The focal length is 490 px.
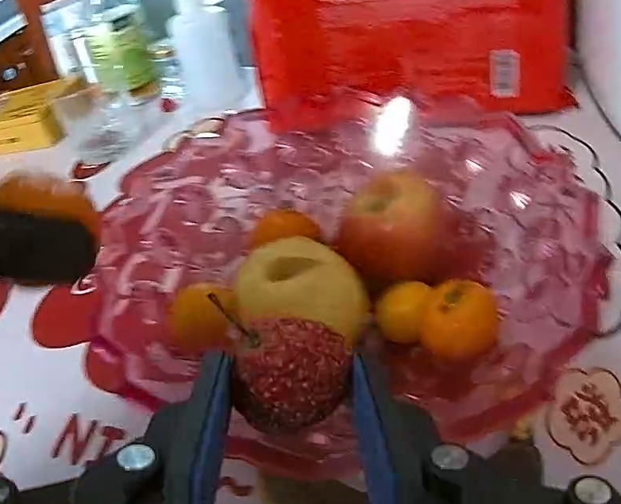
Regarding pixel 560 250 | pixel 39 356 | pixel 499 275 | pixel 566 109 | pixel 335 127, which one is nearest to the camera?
pixel 560 250

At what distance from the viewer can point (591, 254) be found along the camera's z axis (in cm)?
20.0

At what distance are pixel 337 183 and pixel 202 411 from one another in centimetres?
26.8

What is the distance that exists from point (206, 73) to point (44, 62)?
0.329 metres

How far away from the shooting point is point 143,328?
22.9cm

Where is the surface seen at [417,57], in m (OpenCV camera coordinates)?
(0.089, -0.159, 0.369)

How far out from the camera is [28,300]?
0.335m

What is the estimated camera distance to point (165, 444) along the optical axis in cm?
8.5

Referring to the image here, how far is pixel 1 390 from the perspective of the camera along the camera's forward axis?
0.276 meters

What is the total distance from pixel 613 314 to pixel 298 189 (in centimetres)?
22.8

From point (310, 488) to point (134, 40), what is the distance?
1.663 feet

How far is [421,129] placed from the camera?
324 millimetres

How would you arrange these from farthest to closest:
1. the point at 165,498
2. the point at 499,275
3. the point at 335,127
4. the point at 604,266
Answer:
1. the point at 335,127
2. the point at 499,275
3. the point at 604,266
4. the point at 165,498

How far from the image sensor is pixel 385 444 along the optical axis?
0.285ft

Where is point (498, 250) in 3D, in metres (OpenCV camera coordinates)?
(0.110, 0.000, 0.269)

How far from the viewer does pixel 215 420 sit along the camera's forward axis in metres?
0.095

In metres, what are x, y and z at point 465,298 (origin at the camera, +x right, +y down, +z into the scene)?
(0.070, 0.021, 0.210)

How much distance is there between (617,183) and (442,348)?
0.234 metres

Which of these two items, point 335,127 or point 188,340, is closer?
point 188,340

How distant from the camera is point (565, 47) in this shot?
1.191ft

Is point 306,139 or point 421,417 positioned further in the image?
point 306,139

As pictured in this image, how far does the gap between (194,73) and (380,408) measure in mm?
461

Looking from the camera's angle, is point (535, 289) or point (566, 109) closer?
point (535, 289)
